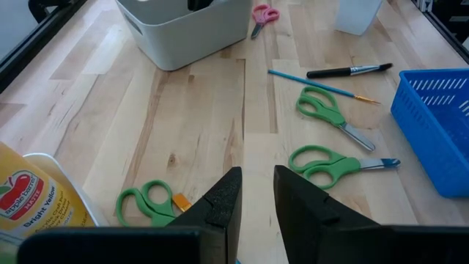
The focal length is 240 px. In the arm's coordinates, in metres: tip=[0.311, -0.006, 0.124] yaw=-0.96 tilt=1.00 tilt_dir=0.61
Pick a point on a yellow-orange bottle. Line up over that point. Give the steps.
Yellow-orange bottle: at (33, 194)
Going straight down, the gripper lands at: (248, 246)
Offset right in the image ~ -0.146 m
Offset up in the image ~ 0.012 m
Image right, in the arm's axes = (cos(yaw), sin(yaw)) = (cos(-0.96), sin(-0.96)) = (0.574, -0.819)
Image up, in the arm's axes = (-sin(yaw), cos(yaw)) = (0.819, 0.574)
Move = offset right * image right + offset up * image up = -0.146 * (0.574, -0.819) + 0.012 * (0.819, 0.574) = (-0.074, 0.126) m
New position = tip + move = (0.311, -0.006) + (-0.074, 0.126) = (0.237, 0.120) m
Length of the move = sqrt((-0.074)**2 + 0.126**2) = 0.146 m
Already lined up (within 0.02 m)? 0.146 >= 0.02, so no
